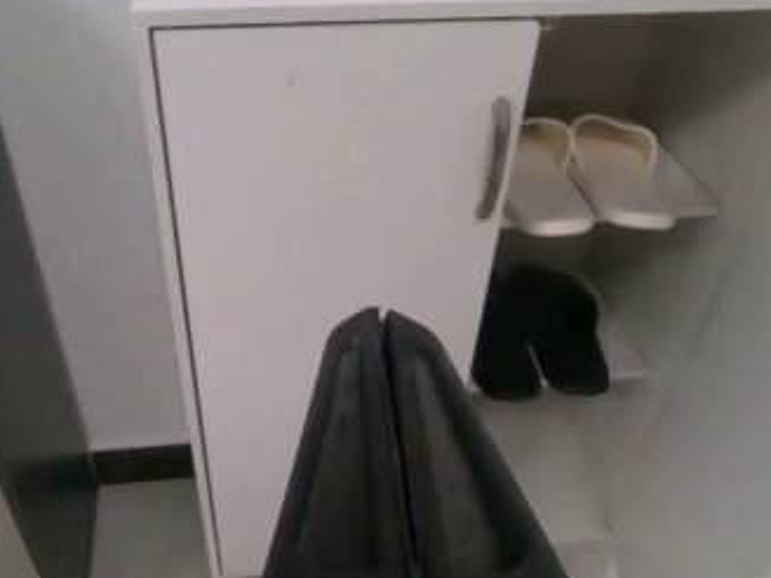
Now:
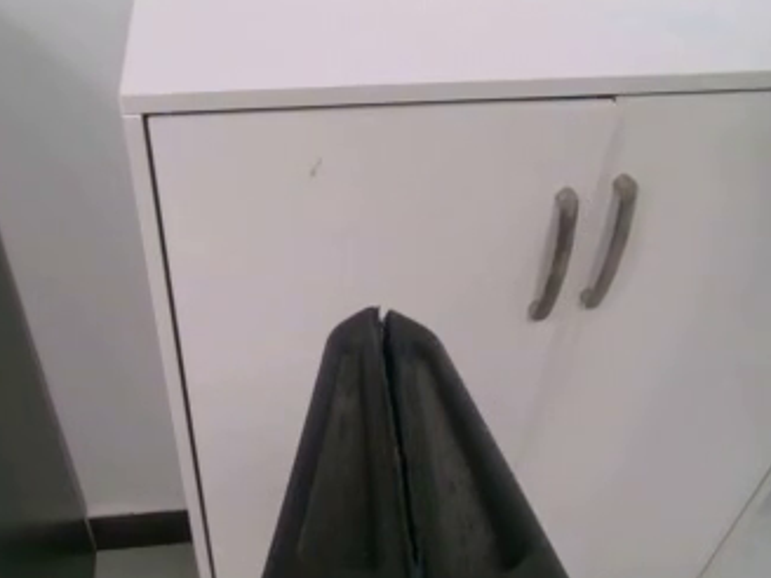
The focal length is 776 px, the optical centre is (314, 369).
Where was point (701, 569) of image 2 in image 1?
[646, 476]
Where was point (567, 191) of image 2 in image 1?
[501, 100]
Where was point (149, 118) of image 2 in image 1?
[154, 32]
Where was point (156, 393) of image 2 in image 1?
[155, 329]
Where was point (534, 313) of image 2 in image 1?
[480, 213]
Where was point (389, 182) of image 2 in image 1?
[352, 91]
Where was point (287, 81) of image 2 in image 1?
[267, 2]
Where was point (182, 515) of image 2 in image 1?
[181, 447]
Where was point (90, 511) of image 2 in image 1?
[93, 445]
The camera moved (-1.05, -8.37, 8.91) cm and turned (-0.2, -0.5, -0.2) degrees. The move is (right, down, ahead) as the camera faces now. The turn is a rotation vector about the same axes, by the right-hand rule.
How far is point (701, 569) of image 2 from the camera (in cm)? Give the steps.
In image 1: (646, 476)
Lens distortion: small
With the camera's turn undone = (646, 476) rotated by (0.2, 0.5, 0.2) degrees = (654, 475)
Parallax in y = 475 - 569 = -94 px
Pixels from centre = 475 - 369 = 106 px
Depth = (focal length × move down - pixels from centre × move ahead) / parallax = (776 × (-8.37) - 106 × 8.91) / (-94) = (-6495.12 - 944.46) / (-94) = -7439.58 / (-94) = 79.1 cm
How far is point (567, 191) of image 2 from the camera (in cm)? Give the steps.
In image 1: (501, 100)
Lens distortion: small
With the camera's turn undone = (501, 100) rotated by (0.2, 0.5, 0.2) degrees = (509, 97)
Parallax in y = 97 - 191 = -94 px
Pixels from centre = 97 - 369 = -272 px
Depth = (focal length × move down - pixels from centre × move ahead) / parallax = (776 × (-8.37) - (-272) × 8.91) / (-94) = (-6495.12 - (-2423.52)) / (-94) = -4071.6 / (-94) = 43.3 cm
